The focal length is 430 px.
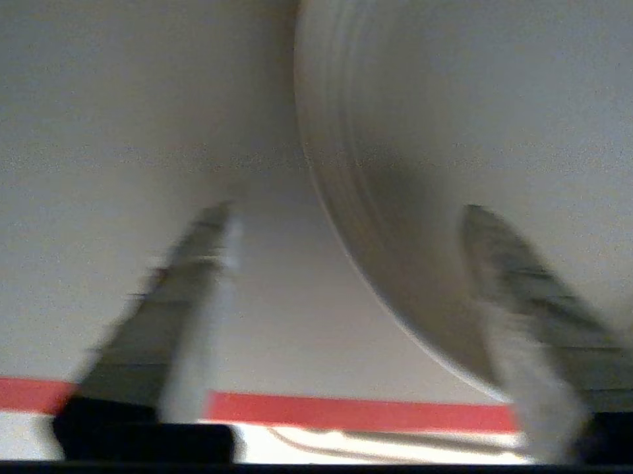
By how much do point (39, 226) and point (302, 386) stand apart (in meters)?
0.094

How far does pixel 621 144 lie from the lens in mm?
155

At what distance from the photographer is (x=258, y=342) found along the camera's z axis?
135 millimetres

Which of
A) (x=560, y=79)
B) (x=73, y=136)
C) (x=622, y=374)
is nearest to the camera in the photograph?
(x=622, y=374)

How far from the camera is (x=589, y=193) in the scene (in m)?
0.154

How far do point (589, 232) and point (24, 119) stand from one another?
191 millimetres

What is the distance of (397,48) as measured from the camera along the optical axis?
0.140m

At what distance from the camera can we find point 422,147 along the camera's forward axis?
0.143 meters

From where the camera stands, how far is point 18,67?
4.94 inches

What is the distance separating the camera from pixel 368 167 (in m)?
0.137

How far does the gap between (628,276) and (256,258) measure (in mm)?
136

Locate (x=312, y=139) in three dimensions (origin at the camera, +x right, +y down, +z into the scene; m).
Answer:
(-0.001, -0.029, 0.129)

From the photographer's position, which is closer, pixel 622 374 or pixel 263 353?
pixel 622 374

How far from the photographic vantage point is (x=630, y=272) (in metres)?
0.156

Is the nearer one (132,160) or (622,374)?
(622,374)

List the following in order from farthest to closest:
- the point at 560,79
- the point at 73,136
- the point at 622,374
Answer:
the point at 560,79 > the point at 73,136 > the point at 622,374

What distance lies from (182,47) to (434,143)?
86mm

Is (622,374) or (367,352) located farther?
(367,352)

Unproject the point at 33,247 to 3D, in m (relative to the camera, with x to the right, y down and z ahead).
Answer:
(-0.084, 0.003, 0.125)

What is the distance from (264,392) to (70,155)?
9.4 centimetres

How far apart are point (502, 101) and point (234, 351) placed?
0.123 m

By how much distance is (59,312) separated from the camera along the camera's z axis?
12.7cm

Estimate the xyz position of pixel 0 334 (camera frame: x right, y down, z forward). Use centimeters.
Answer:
(-9.5, 2.9, 12.6)
